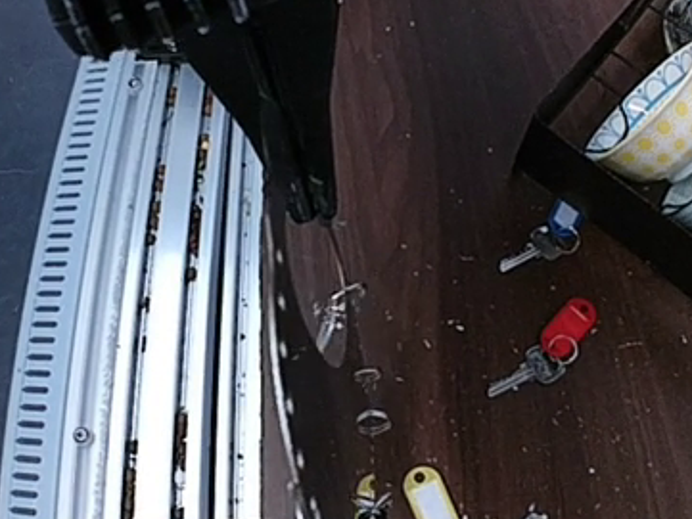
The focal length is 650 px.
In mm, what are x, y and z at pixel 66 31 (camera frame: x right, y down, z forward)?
(-38, -31, 80)

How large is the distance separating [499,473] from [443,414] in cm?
4.9

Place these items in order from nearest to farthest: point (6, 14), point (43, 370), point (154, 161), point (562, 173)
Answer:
point (43, 370)
point (562, 173)
point (154, 161)
point (6, 14)

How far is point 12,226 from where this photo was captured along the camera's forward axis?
0.422m

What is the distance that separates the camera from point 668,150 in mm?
373

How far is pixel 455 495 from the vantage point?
1.170 ft

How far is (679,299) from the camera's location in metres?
0.418

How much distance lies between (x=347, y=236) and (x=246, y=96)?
0.904 feet

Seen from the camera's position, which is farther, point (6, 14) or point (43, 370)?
point (6, 14)

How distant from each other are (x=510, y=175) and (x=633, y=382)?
170mm

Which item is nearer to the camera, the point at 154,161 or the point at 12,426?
the point at 12,426

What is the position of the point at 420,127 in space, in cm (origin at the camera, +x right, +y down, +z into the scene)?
(5.6, -9.8, 47.5)

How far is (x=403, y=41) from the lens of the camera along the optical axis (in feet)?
1.695

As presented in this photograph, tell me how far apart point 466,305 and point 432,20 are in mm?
262

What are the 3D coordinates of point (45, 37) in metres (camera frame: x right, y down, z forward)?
(-0.263, -0.196, 0.508)

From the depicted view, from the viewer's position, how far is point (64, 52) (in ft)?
1.640

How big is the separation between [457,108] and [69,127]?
298mm

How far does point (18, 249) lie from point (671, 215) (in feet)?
1.463

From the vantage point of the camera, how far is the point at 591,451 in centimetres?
37.0

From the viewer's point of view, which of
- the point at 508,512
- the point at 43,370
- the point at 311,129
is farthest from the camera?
the point at 43,370

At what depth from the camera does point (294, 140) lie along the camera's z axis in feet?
0.556

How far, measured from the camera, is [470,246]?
0.431m

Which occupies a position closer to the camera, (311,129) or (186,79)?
(311,129)
